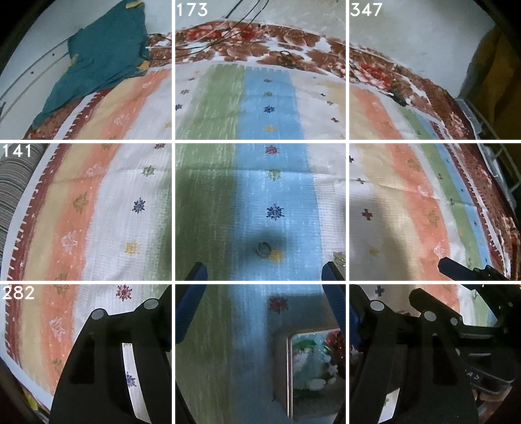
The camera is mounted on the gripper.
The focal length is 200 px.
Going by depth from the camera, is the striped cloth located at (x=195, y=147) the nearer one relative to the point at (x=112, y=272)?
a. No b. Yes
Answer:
a
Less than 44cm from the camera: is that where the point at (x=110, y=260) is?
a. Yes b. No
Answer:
a
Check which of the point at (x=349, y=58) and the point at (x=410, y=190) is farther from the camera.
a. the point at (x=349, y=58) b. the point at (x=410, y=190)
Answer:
a
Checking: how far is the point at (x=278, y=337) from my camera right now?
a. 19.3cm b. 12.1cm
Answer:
a
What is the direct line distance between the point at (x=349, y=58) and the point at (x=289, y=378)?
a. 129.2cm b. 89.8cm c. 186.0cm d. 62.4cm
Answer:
b
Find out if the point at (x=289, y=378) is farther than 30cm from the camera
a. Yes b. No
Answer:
b
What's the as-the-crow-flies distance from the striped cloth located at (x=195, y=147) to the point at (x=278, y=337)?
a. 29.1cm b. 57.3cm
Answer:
a
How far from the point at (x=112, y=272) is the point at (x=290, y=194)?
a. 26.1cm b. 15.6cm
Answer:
a
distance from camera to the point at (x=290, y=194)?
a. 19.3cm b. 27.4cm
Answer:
b
